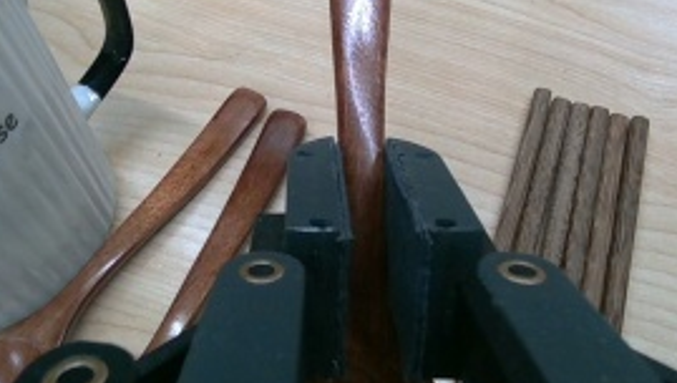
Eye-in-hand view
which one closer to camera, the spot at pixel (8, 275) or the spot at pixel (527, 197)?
The spot at pixel (8, 275).
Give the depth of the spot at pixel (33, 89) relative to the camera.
About 0.134 m.
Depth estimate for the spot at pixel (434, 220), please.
About 0.077 m.
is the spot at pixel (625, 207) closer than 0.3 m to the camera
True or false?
True.
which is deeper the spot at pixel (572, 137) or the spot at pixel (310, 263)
The spot at pixel (572, 137).
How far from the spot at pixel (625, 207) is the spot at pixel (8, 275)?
About 0.198 m.
